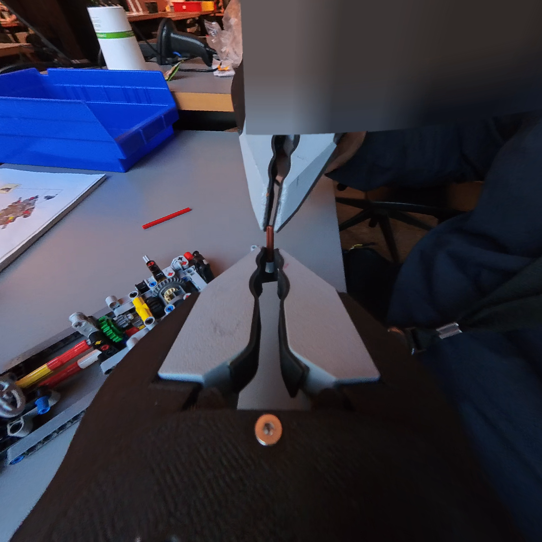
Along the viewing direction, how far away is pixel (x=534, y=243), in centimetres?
15.6 cm.

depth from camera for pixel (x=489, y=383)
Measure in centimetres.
14.7 cm.

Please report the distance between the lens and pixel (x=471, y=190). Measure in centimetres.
34.0 cm.

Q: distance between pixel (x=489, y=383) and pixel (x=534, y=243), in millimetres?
100 mm.

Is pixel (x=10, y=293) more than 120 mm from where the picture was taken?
Yes.

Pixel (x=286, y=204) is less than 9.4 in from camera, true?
Yes.

